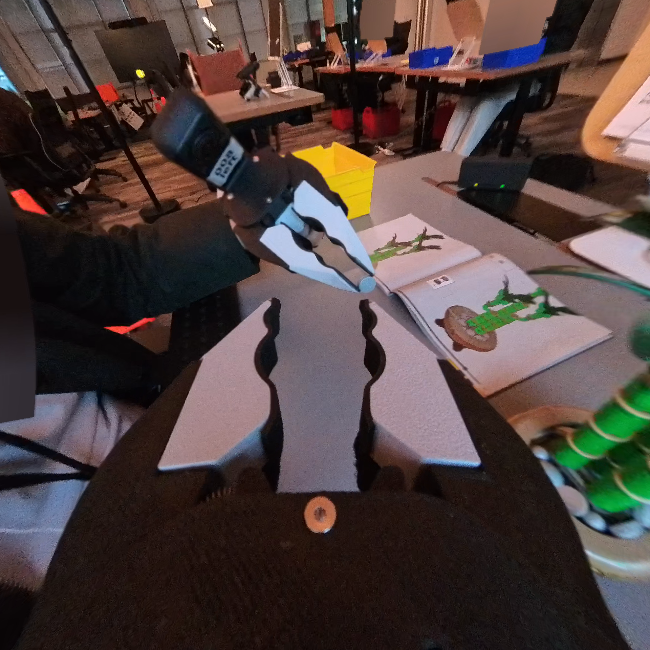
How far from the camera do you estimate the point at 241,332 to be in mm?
107

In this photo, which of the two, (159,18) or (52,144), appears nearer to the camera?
(52,144)

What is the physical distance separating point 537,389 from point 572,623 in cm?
29.7

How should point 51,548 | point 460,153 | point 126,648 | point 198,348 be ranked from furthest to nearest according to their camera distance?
point 460,153 → point 198,348 → point 51,548 → point 126,648

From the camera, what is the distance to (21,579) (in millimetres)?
192

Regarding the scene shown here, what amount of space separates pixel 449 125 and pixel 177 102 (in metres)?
2.963

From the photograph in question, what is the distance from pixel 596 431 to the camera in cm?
15.0

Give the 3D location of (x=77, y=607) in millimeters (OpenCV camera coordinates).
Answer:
(-39, 44, 43)

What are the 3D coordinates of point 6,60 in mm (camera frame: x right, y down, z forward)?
(-5198, -4320, 4447)

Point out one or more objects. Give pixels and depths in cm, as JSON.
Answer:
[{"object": "grey table", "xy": [404, 182], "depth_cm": 68.7}, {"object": "open instruction booklet", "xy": [492, 317], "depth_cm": 34.4}, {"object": "yellow bin", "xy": [338, 176], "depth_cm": 50.6}]

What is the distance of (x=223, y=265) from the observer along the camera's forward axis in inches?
15.07

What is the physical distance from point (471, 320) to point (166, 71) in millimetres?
5718

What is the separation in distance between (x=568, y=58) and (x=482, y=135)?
22.99 inches

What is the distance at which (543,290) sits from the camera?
363 mm

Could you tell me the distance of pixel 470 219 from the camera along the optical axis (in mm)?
520

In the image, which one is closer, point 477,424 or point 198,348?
point 477,424

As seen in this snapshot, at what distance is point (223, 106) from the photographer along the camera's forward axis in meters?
1.617

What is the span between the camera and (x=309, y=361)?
34.0 cm
